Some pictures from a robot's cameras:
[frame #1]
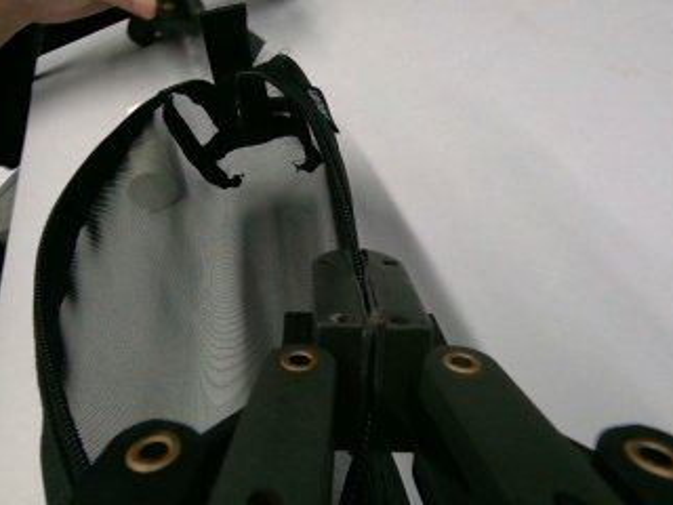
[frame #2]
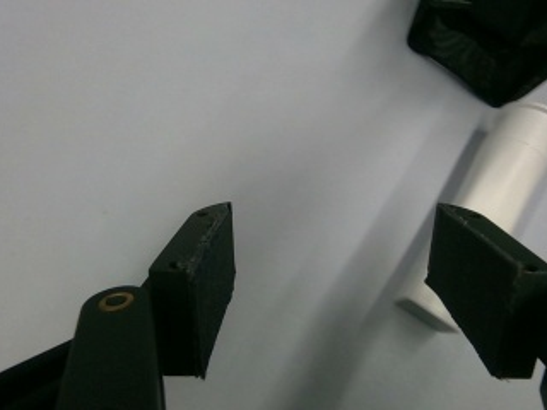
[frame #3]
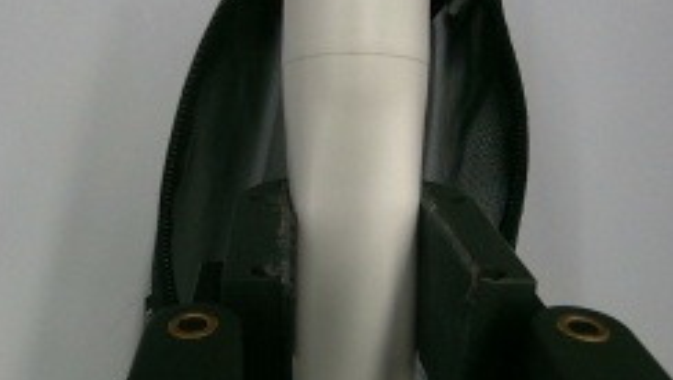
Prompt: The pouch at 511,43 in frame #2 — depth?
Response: 13.3 centimeters.

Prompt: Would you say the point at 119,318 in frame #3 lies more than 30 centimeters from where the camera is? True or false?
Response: False

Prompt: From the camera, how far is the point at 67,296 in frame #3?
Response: 20.1 centimeters or so.

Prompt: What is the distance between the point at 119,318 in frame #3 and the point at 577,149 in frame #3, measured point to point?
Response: Best guess: 17.3 centimeters.

